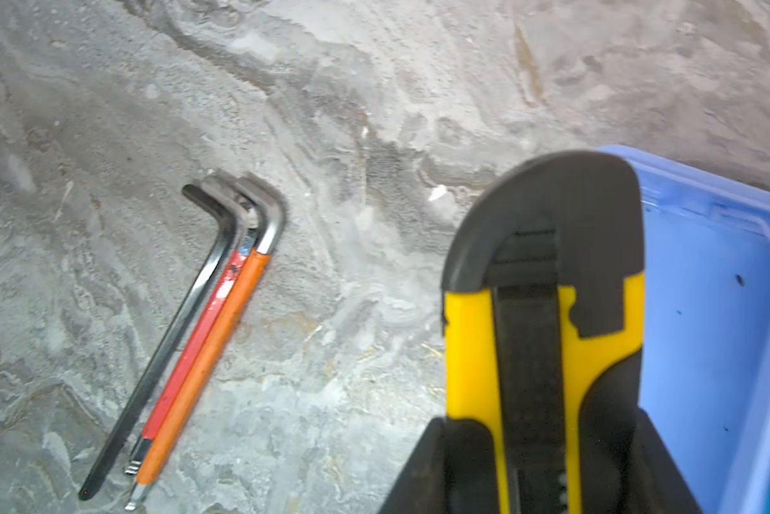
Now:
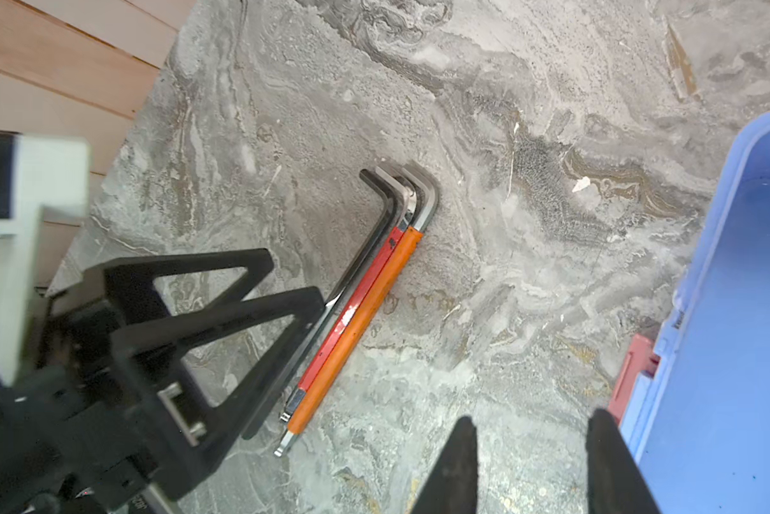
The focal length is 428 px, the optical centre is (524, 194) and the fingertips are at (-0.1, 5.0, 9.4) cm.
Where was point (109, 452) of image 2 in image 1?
out of view
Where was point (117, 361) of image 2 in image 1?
out of view
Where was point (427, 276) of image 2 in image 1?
[281, 299]
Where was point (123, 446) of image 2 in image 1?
out of view
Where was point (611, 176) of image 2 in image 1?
[466, 183]
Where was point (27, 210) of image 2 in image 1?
out of view
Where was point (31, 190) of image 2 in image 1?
out of view
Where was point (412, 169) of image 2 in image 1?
[248, 183]
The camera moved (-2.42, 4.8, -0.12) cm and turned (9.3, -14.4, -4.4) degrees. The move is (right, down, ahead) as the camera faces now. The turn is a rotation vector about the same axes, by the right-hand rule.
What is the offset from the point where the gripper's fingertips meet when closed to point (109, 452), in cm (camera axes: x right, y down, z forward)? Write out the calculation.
Match in image 1: out of view, so can't triangulate
Depth by eye ≈ 16.7 cm
Right of the camera ≈ -16.2 cm
Down from the camera ≈ 9.5 cm
Offset = (right, down, depth) - fingertips = (-16.2, 9.5, 16.7) - (-0.1, 5.0, 9.4) = (-16.1, 4.5, 7.3) cm
Between the fingers? no
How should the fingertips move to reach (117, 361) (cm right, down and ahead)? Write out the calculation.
Match in image 1: out of view, so can't triangulate
Depth by eye ≈ 15.6 cm
Right of the camera ≈ -14.8 cm
Down from the camera ≈ 5.7 cm
Offset = (right, down, depth) - fingertips = (-14.8, 5.7, 15.6) - (-0.1, 5.0, 9.4) = (-14.7, 0.7, 6.2) cm
Between the fingers? no
